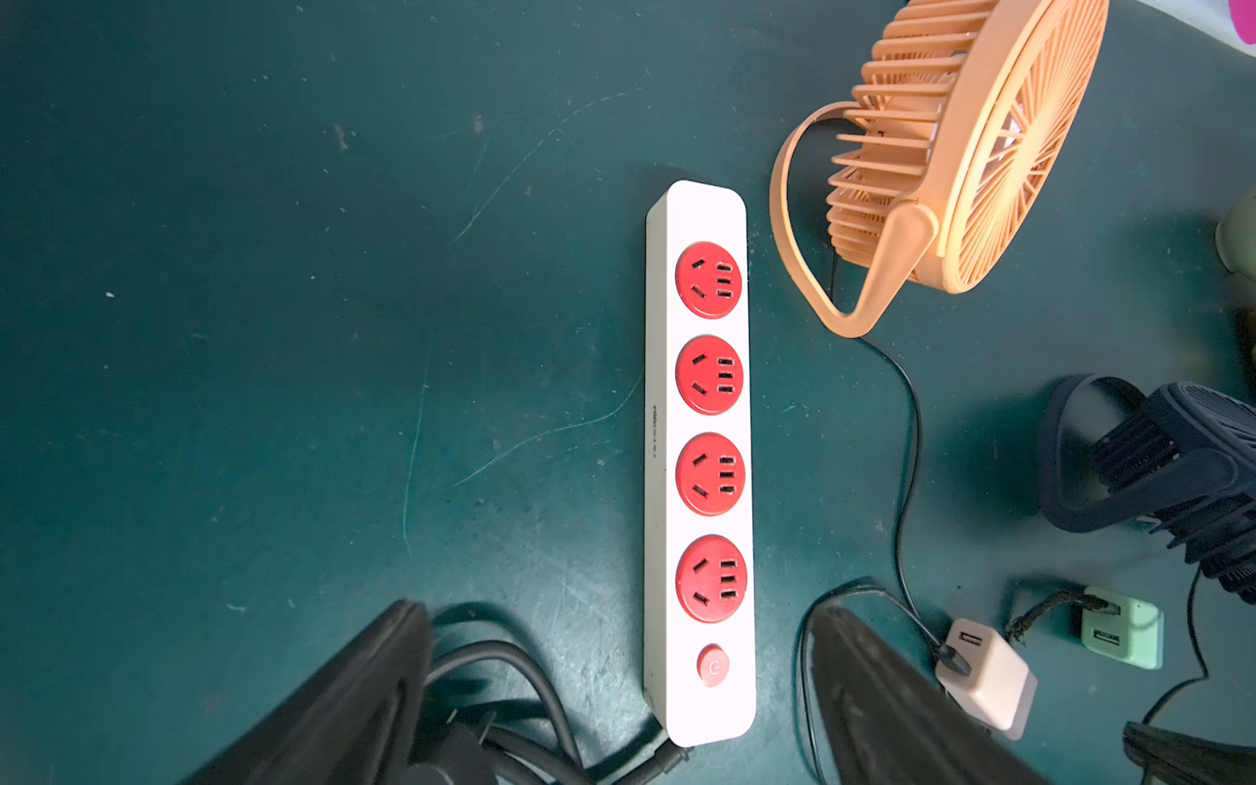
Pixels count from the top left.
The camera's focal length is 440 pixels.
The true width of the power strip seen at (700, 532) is 5.0 cm.
